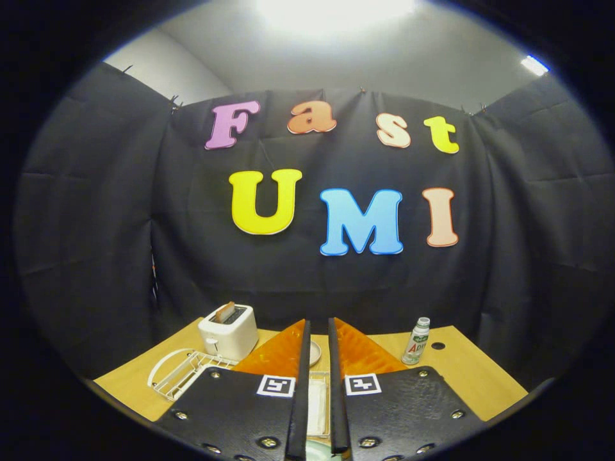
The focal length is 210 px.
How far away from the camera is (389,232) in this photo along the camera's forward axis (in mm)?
839

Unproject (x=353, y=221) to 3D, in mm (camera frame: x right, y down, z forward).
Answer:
(192, -42, 854)

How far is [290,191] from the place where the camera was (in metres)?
0.887

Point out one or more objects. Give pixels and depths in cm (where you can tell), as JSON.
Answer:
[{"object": "white wire dish rack", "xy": [179, 373]}, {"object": "white toaster", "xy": [229, 331], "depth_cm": 48.8}, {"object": "small bottle", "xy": [416, 341], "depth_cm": 44.9}, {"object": "wooden table", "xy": [470, 371]}]

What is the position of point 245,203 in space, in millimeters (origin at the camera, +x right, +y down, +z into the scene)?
(-277, -139, 897)

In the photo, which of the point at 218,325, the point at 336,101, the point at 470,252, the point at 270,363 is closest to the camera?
the point at 270,363

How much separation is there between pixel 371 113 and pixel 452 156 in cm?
49.3

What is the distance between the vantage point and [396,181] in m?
0.855

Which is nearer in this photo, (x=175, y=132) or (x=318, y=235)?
(x=318, y=235)

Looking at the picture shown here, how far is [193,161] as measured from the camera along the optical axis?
3.064ft

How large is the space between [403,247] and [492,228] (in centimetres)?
52.4

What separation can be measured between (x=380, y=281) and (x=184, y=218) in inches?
38.25

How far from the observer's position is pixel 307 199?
87.9cm

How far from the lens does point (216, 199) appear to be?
905 mm

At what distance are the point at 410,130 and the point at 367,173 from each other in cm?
39.2

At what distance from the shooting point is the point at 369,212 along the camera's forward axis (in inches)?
33.56

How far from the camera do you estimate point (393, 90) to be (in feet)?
2.973

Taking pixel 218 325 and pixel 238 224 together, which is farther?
pixel 238 224
